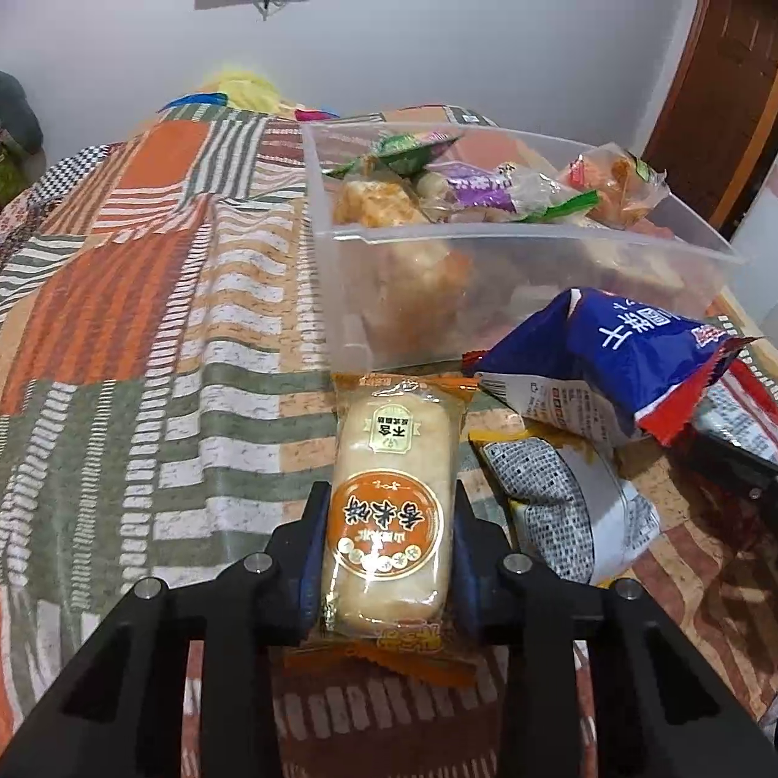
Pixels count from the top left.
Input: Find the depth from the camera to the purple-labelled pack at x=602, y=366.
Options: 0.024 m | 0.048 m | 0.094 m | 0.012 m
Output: 0.094 m
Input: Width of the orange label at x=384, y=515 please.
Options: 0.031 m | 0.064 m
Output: 0.031 m
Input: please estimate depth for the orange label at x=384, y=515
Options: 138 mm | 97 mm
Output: 97 mm
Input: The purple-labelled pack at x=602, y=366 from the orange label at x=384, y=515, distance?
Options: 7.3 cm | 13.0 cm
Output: 7.3 cm
